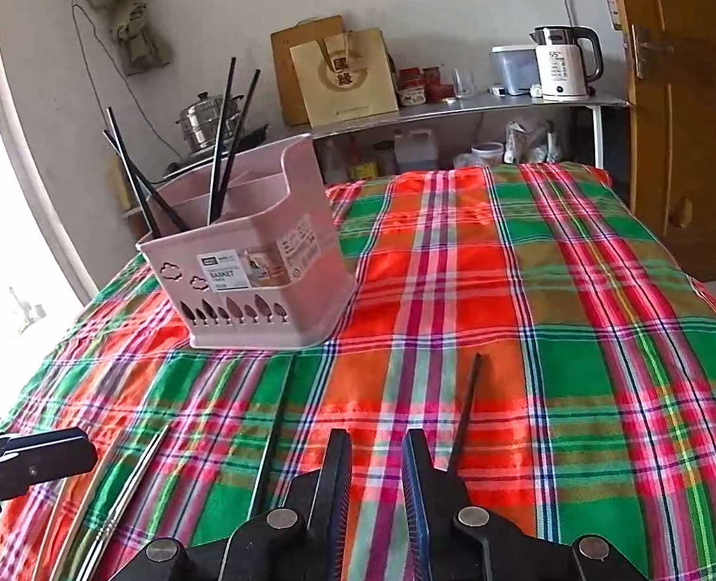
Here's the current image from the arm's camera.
From where this photo was taken, how far away is pixel (348,348)? Roughly is fine.
Approx. 28 centimetres
how about pixel (360,281), is it farther than 20 centimetres from the camera
Yes
What is the distance between the camera and pixel (87,300)? Roughly is fine.
Approx. 129 centimetres
Answer this for the image: pixel (265,65) closer to the camera than pixel (449,184)?
No
What is the true 3D distance from pixel (360,281) to pixel (378,323)? Roughly is fine.
Approx. 7 centimetres
